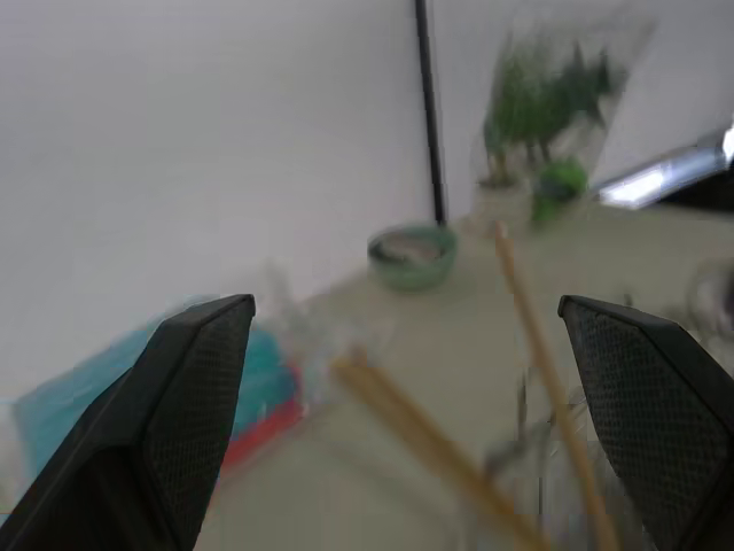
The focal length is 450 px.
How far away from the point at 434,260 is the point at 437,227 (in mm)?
75

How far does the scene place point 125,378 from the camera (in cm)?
6.5

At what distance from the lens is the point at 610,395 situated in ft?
0.280

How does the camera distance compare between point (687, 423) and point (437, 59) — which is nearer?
point (687, 423)

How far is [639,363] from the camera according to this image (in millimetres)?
76

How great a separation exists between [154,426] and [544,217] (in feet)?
2.550

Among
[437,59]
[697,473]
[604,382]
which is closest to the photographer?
[697,473]

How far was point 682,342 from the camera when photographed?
7.3 cm

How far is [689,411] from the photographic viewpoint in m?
0.064

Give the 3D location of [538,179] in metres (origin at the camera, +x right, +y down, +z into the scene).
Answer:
(0.281, -0.159, 0.741)

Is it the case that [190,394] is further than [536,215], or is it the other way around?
[536,215]

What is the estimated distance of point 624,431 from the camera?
0.080m

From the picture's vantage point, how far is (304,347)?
0.511 metres

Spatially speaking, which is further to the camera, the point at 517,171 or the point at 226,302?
the point at 517,171

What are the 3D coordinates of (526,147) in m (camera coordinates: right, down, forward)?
(0.253, -0.204, 0.712)

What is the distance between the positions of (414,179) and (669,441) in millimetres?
726

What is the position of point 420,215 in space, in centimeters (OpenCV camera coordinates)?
(9.3, -10.7, 79.1)

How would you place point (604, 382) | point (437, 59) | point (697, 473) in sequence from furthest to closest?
point (437, 59) > point (604, 382) > point (697, 473)

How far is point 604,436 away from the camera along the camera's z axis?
8.7 centimetres

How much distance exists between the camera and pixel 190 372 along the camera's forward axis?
7.0 centimetres

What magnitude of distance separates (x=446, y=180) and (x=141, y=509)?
0.767 meters

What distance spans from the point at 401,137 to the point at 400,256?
0.659ft
